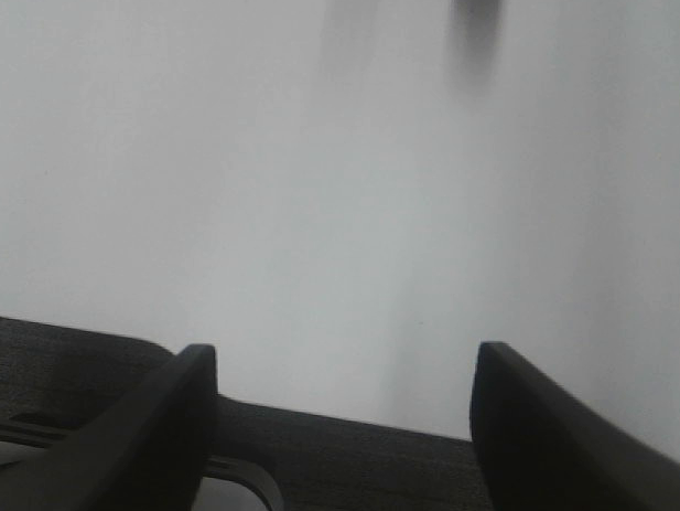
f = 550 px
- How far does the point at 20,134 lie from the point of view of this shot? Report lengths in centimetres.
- Around 34.3 cm
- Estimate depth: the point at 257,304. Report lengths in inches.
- Around 12.7 in
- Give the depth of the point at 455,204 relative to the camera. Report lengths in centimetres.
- Around 33.1 cm
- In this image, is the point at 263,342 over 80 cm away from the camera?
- Nope
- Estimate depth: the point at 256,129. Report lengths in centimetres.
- Around 34.1 cm
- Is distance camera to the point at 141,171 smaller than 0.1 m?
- Nope
